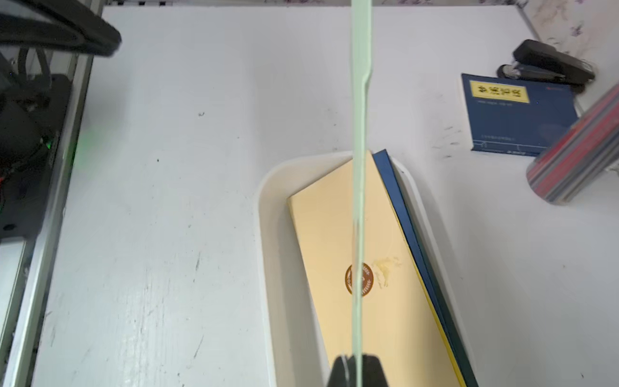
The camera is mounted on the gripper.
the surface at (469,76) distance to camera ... 48.0 centimetres
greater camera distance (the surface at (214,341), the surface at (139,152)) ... The surface at (139,152)
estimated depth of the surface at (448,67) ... 49.9 centimetres
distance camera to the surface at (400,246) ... 28.5 centimetres
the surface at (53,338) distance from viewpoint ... 32.0 centimetres
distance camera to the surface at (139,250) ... 35.6 centimetres
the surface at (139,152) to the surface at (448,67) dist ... 45.9 centimetres
